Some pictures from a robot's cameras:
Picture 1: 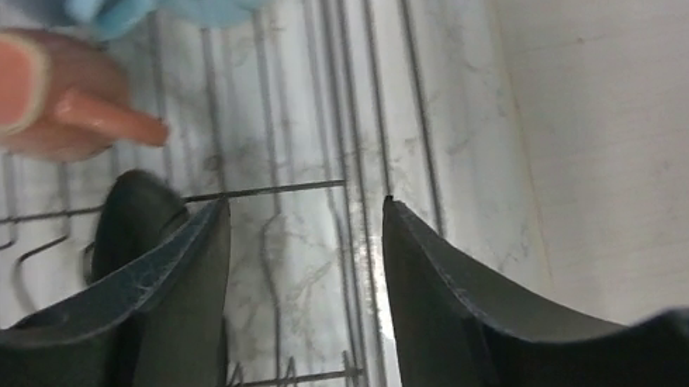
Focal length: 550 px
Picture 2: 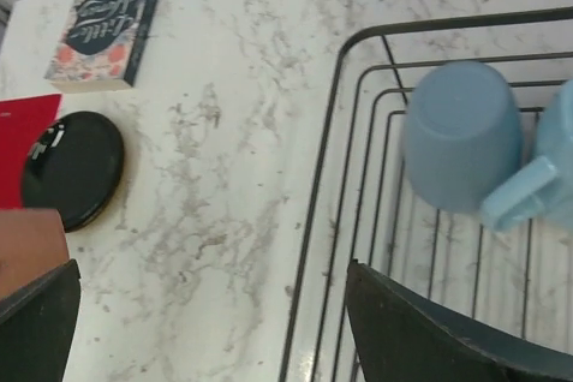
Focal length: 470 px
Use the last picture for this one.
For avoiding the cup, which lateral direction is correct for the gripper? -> Left
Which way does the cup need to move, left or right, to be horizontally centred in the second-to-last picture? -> Right
